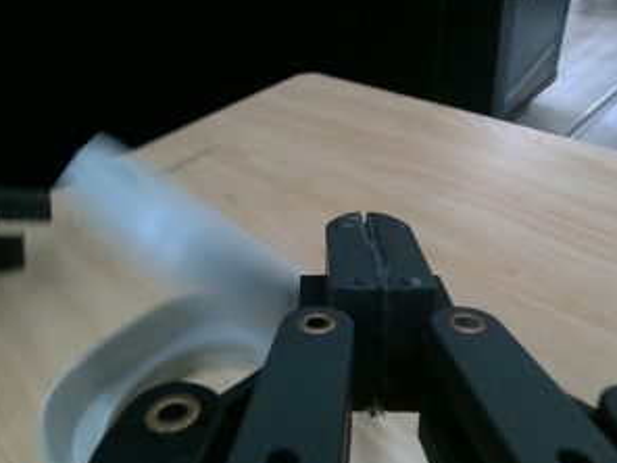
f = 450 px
depth order point [574, 88] vs point [461, 380] - farther	point [574, 88]
greater camera distance (point [311, 265], point [294, 172])	point [294, 172]
point [424, 178] or point [336, 401] nearer camera	point [336, 401]
